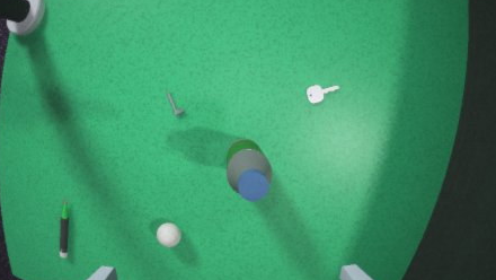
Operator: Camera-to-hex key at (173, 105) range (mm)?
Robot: 380
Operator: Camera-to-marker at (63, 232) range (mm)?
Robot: 385
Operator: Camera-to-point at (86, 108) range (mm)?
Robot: 374
